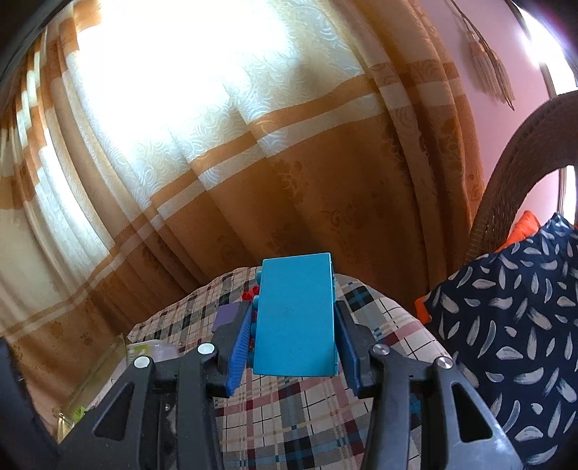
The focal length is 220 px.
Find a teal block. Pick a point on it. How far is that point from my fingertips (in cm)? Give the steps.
Where the fingertips would meet: pixel (293, 310), depth ≈ 12.9 cm
Teal block: pixel (296, 335), depth ≈ 9.6 cm
Forward = object depth - fingertip depth = 9.6 - 12.9 = -3.3 cm
Right of the fingertips ≈ 0.1 cm
Down from the fingertips ≈ 0.3 cm
Distance = sqrt(forward^2 + right^2 + down^2) = sqrt((-3.3)^2 + 0.1^2 + 0.3^2) = 3.3 cm
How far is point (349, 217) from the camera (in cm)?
40.8
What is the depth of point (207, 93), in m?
0.34
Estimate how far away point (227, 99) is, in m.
0.36
